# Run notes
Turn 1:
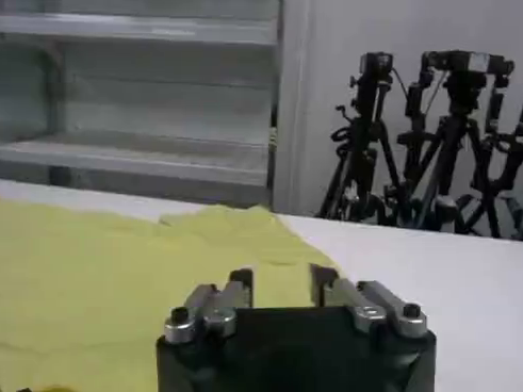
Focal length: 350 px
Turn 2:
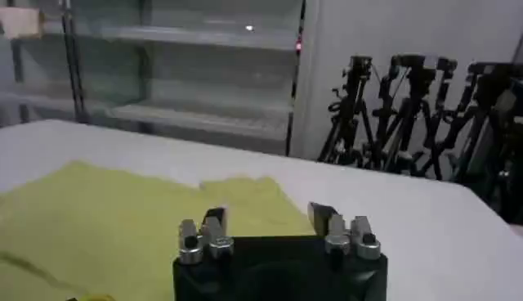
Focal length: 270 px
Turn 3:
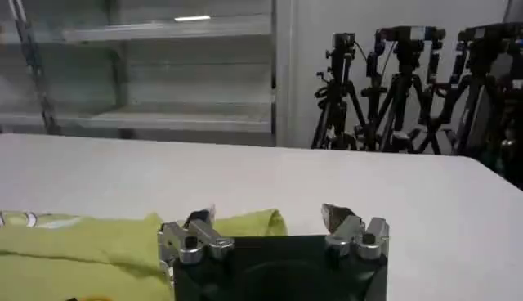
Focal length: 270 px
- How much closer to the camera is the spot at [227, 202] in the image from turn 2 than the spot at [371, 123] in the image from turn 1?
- 45.5 cm.
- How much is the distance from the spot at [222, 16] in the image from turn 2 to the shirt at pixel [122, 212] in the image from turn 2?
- Around 131.1 cm.
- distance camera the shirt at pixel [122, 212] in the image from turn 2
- Around 41.1 cm.
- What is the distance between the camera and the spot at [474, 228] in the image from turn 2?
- Around 44.8 cm.
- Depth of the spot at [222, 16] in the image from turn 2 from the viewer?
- Around 143.0 cm.
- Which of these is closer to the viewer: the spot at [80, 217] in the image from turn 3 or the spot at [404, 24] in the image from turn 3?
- The spot at [80, 217] in the image from turn 3.
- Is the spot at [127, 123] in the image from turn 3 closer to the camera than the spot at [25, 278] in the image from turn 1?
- No.
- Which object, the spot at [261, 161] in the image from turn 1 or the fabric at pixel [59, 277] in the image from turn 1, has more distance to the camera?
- The spot at [261, 161] in the image from turn 1.
